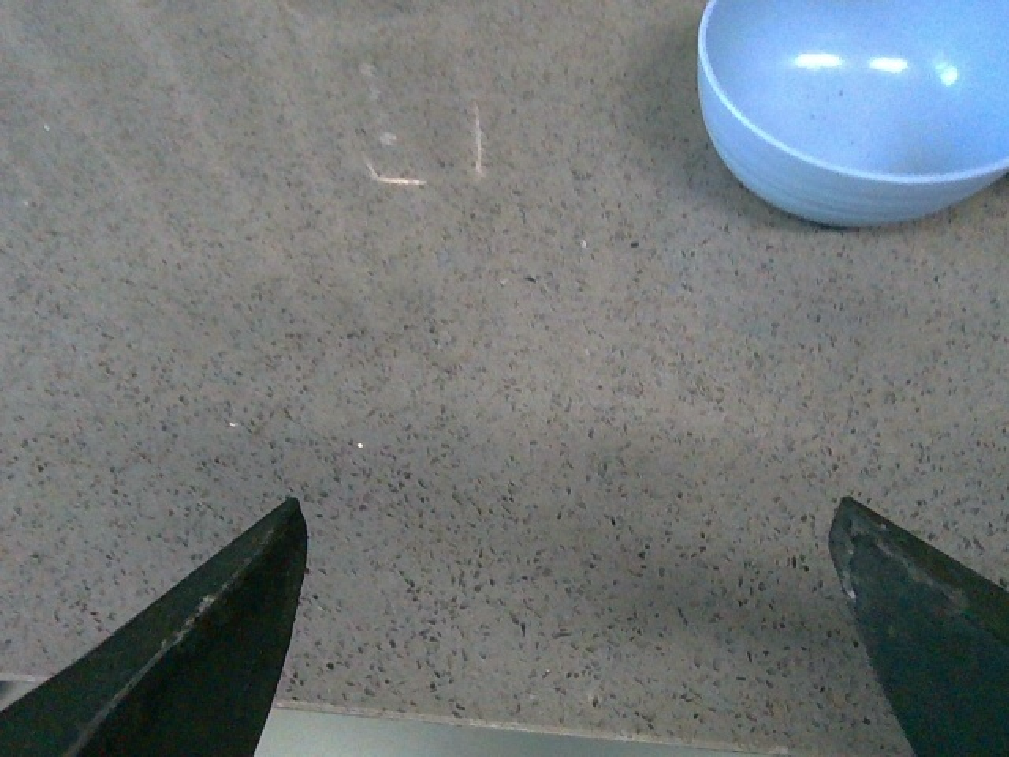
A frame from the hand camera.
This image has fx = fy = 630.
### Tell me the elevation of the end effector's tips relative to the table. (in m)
I'd estimate 0.121 metres.

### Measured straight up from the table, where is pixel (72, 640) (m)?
Its height is 0.000 metres.

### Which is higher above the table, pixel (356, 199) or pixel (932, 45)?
It's pixel (932, 45).

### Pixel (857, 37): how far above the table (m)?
Its height is 0.022 metres.

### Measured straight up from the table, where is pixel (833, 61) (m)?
It's 0.016 metres up.

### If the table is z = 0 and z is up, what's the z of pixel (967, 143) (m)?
Its height is 0.024 metres.

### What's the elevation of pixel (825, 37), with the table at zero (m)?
It's 0.022 metres up.

